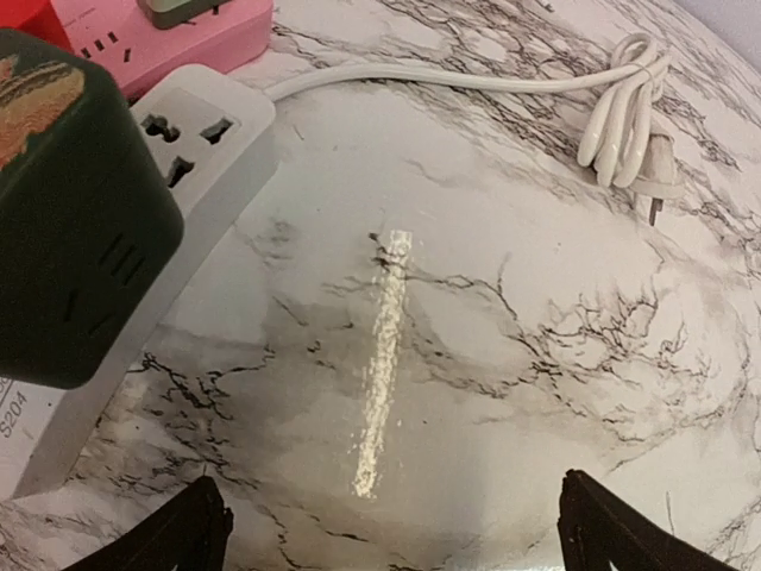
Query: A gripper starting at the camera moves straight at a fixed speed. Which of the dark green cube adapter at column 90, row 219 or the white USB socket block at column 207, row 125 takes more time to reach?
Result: the white USB socket block
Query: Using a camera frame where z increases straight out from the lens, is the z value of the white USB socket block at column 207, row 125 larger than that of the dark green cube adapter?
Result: yes
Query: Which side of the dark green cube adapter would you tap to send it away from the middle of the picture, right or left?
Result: right
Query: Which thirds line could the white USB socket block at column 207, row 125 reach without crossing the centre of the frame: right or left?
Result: left
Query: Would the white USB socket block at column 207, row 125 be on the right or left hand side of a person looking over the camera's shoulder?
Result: left
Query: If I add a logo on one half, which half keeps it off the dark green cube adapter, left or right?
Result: right
